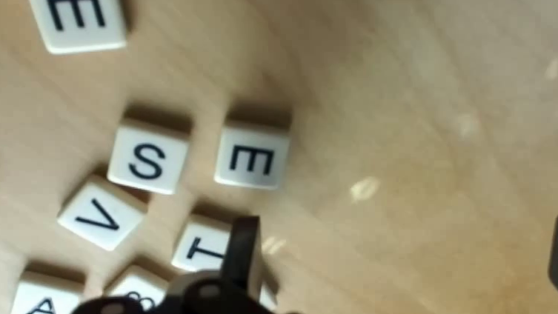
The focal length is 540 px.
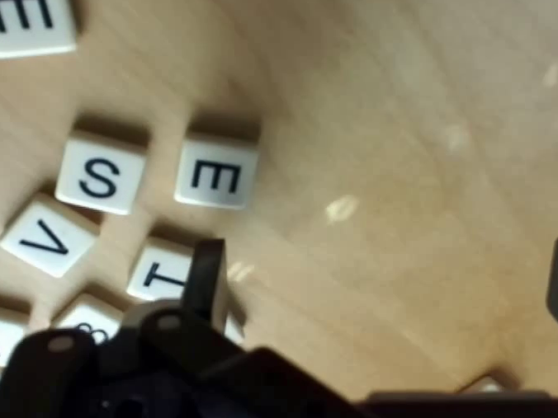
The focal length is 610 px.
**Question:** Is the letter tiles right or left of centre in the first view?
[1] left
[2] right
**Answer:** 1

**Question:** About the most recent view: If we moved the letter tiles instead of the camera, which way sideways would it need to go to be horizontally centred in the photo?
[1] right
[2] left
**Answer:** 1

